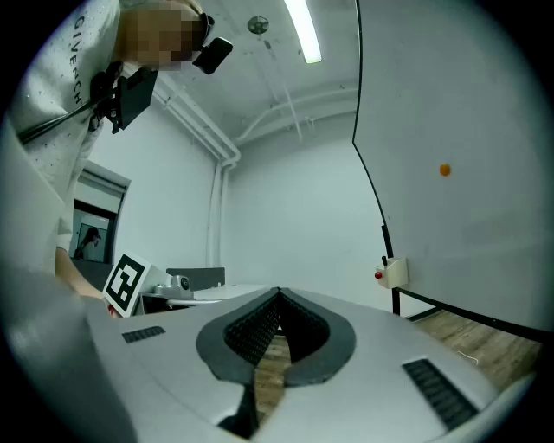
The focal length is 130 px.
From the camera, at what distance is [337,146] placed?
6.048 ft

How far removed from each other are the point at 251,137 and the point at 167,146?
60.41 inches

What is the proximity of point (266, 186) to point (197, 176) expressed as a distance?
3.751 ft

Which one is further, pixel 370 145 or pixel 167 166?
pixel 167 166

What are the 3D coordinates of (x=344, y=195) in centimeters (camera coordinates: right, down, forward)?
(92.2, -34.8, 166.9)

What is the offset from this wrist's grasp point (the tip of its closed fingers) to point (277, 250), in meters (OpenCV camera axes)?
(0.000, 0.388, 1.771)

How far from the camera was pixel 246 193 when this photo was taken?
7.584 ft

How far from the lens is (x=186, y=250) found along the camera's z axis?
1.561m

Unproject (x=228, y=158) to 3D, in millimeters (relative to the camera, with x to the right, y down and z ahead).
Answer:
(-917, -1136, 2195)

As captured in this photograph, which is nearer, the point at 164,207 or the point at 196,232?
the point at 164,207

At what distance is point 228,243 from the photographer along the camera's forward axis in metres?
2.225

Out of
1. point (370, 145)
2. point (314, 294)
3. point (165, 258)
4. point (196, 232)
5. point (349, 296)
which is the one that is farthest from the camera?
point (196, 232)

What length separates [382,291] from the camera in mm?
1253

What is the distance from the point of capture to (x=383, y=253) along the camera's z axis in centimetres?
134.3

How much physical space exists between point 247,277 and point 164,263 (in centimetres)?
120.7

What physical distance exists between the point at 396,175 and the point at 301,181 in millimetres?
1588

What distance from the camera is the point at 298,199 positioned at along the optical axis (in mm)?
1914

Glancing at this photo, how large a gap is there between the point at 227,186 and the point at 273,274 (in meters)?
1.792

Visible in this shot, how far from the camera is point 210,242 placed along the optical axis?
6.170ft

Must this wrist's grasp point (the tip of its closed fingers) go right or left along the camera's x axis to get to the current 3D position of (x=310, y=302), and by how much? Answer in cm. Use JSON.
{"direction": "right", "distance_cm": 2.8}

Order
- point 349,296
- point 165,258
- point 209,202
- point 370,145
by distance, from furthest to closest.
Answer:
point 209,202
point 349,296
point 165,258
point 370,145

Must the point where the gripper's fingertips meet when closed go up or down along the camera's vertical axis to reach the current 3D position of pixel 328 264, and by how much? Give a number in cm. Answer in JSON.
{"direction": "down", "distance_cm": 51.6}

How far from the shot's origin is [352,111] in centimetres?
177.6

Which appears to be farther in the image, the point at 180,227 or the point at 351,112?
the point at 351,112

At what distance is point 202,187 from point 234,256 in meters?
1.277

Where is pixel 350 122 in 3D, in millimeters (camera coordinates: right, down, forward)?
(1282, -1742, 1828)

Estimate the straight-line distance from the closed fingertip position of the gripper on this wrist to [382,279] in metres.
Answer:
0.650
